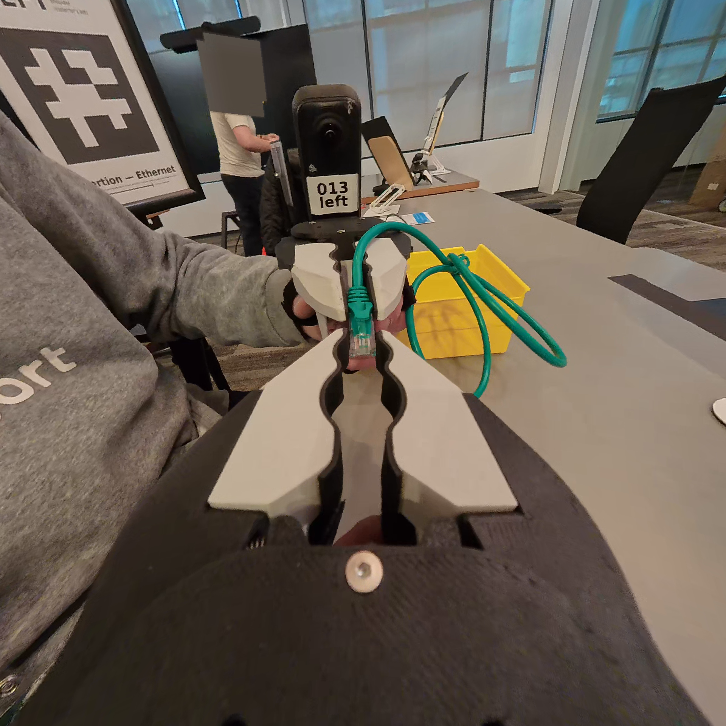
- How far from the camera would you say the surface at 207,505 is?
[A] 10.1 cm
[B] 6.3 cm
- [B]
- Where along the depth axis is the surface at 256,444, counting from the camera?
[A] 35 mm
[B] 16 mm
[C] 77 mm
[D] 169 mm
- [C]
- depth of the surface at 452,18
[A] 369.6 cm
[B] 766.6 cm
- [A]
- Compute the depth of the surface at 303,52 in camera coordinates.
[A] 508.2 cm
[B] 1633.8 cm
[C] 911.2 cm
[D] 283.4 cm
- [D]
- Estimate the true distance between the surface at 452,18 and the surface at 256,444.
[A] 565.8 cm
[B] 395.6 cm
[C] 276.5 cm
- [A]
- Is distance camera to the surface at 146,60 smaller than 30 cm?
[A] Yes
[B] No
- [B]
